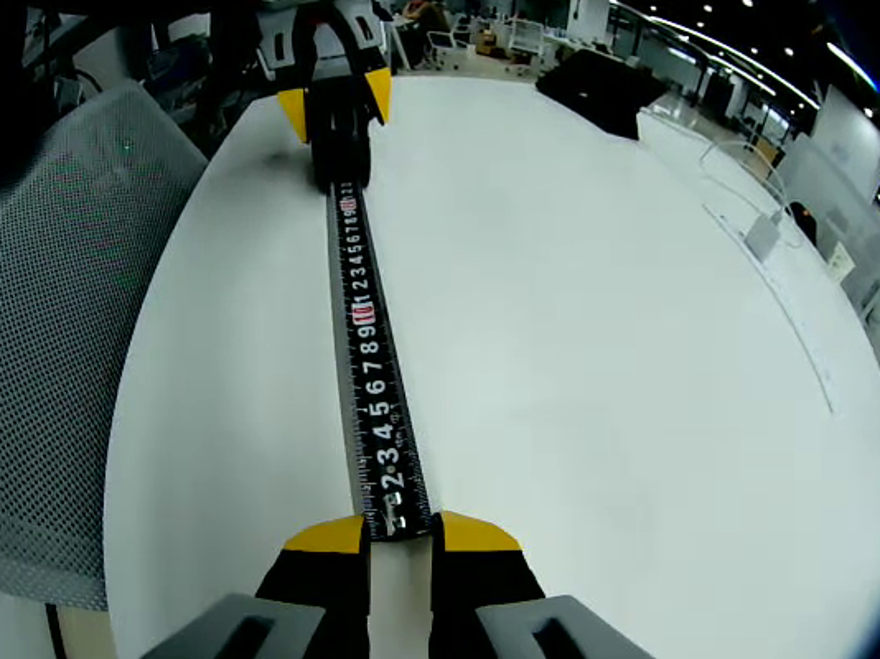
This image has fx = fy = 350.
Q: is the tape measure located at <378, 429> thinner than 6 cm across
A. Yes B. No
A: A.
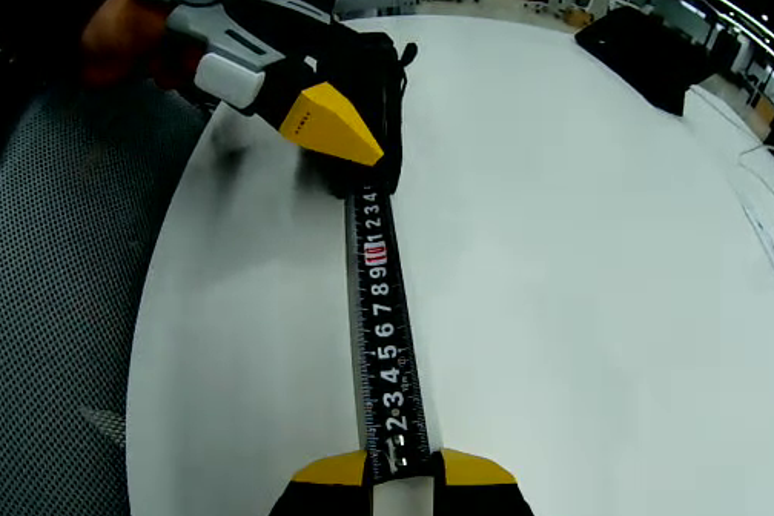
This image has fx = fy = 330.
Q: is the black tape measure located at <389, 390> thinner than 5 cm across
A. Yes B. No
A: A.
